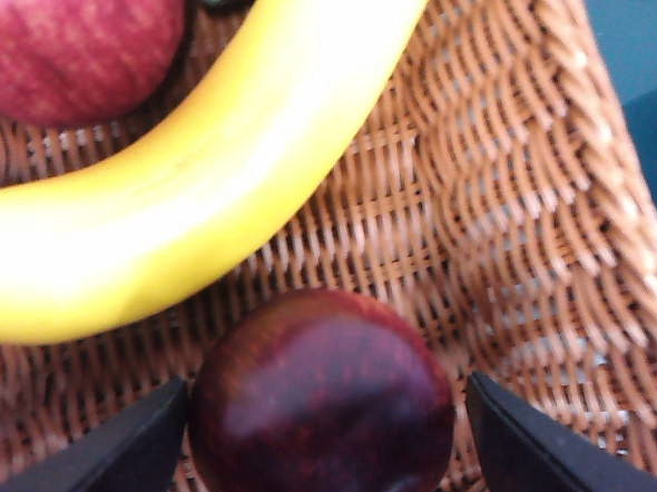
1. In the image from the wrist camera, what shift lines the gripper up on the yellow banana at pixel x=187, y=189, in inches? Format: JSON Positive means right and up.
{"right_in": -1.4, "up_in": 1.8}
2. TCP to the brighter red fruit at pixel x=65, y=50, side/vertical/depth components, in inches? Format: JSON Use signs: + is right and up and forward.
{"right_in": -2.4, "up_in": 3.0, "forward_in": 0.7}
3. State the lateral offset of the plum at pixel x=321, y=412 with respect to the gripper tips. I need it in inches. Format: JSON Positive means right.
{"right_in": -0.1}
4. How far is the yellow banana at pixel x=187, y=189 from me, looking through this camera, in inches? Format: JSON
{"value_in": 4.8}
